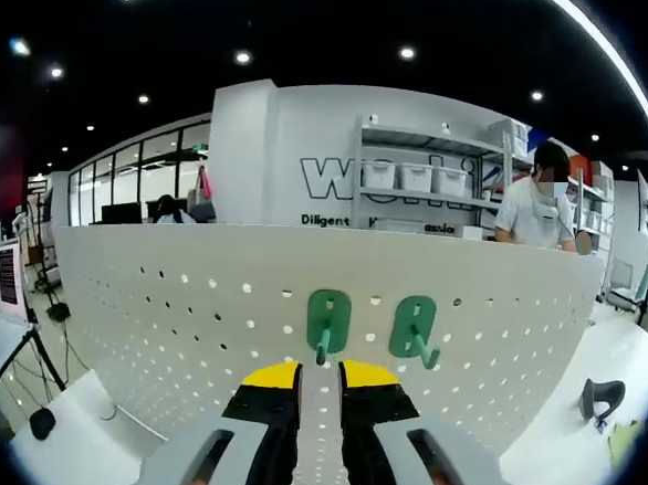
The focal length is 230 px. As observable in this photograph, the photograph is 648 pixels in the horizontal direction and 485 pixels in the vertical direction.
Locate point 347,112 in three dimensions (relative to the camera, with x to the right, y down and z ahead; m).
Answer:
(0.274, -1.493, 2.363)

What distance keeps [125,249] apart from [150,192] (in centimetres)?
437.6

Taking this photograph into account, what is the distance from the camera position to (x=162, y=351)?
0.165m

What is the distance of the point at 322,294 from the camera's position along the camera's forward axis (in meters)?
0.131

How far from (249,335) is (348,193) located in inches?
96.88

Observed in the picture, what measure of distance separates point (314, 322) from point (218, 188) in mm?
2588

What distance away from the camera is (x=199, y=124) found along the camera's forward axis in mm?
2977

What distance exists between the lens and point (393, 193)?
1942 millimetres

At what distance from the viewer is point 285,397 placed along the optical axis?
6.9 centimetres

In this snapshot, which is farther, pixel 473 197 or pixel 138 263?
pixel 473 197

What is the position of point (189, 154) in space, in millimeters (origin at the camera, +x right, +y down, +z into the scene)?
(-2108, -1427, 3066)

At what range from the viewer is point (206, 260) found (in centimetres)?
13.8

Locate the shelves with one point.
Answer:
(432,198)

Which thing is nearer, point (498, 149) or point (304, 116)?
point (498, 149)

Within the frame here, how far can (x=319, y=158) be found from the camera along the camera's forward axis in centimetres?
247.6

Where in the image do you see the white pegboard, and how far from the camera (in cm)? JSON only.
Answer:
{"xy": [162, 323], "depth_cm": 15.6}

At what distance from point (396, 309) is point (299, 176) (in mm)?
2546

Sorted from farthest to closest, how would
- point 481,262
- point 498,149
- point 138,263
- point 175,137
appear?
point 175,137
point 498,149
point 138,263
point 481,262

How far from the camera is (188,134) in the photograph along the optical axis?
302.4 centimetres
